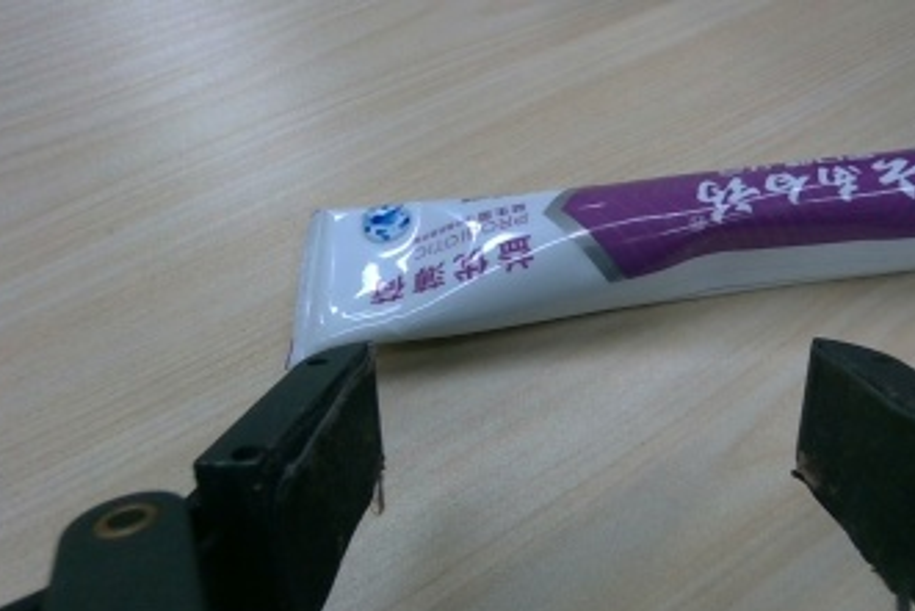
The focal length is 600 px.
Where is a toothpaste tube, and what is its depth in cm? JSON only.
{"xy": [432, 269], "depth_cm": 14.0}
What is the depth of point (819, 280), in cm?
15.0
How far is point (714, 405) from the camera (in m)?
0.139
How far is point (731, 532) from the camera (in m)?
0.125
